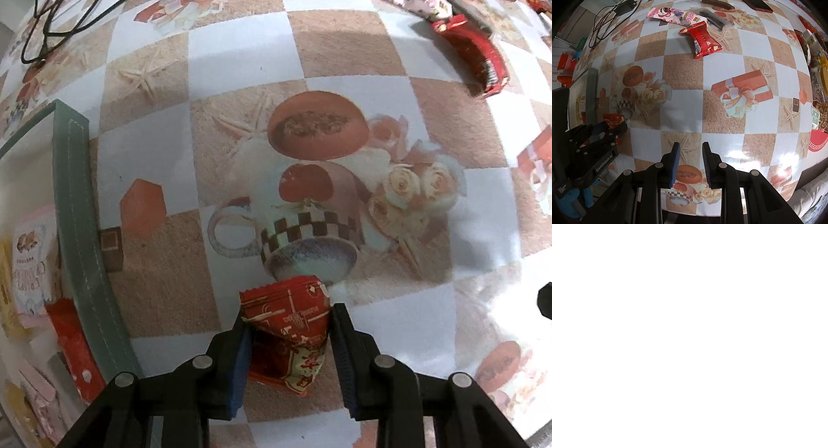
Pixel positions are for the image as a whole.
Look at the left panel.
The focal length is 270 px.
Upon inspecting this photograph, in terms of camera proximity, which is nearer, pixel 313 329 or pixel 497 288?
pixel 313 329

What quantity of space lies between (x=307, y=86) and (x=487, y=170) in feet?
0.405

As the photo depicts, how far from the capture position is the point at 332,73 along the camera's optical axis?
0.135m

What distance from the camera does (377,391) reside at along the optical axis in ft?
0.203

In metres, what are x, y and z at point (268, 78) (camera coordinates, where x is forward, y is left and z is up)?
(0.136, 0.005, 0.083)

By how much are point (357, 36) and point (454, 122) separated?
3.27 inches

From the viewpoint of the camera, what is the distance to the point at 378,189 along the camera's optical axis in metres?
0.130

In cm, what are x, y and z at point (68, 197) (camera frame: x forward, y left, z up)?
(11.2, 11.2, 1.7)

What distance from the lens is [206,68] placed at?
0.138 metres

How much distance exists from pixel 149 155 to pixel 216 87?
0.053m

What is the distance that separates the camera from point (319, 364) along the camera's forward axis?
0.098 meters

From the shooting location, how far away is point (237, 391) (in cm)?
7.1

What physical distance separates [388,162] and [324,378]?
12.2 cm

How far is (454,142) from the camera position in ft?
0.426

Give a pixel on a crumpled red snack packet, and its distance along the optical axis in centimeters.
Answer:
(285,331), 9.5 centimeters

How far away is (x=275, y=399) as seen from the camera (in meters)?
0.124

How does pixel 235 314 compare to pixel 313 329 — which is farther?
pixel 235 314
